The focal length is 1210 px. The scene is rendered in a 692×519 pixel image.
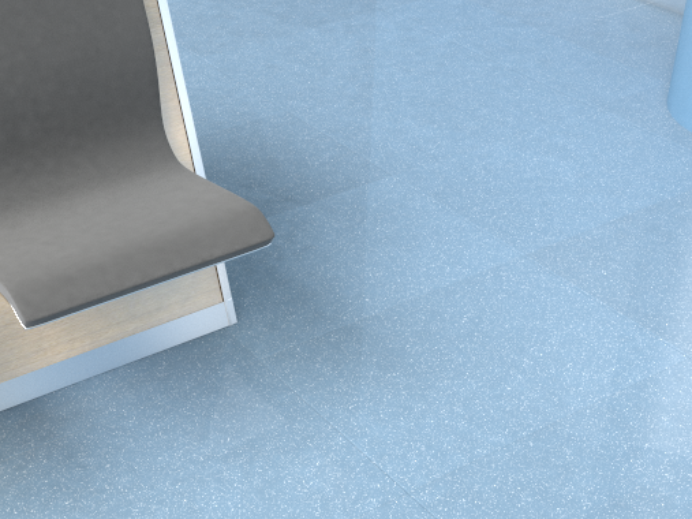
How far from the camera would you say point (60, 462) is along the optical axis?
220 cm

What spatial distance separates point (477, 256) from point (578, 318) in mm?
320

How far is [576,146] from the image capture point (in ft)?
11.1

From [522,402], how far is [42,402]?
37.3 inches

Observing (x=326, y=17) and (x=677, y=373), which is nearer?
(x=677, y=373)

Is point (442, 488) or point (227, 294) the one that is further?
point (227, 294)

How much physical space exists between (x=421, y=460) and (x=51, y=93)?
97cm

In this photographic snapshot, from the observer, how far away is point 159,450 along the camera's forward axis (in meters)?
2.24

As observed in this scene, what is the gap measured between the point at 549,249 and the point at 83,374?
1149 millimetres

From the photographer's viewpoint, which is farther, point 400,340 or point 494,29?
point 494,29

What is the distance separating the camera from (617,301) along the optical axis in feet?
8.94

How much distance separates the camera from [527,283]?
109 inches

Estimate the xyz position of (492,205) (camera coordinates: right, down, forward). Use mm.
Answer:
(362, -132, 3087)

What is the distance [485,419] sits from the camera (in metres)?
2.35

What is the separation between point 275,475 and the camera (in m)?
2.19

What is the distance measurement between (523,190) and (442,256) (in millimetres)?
398

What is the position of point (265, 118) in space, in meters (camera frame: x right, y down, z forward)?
(-0.23, -0.40, 3.51)

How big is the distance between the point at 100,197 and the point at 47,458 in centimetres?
50

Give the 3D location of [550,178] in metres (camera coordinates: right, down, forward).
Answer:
(0.53, -0.21, 3.22)

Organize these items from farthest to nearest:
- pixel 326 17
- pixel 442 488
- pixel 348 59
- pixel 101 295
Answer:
pixel 326 17, pixel 348 59, pixel 442 488, pixel 101 295

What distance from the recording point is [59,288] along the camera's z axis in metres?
1.98

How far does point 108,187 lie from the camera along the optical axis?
232 cm

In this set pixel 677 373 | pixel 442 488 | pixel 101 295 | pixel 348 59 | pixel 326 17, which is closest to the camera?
pixel 101 295
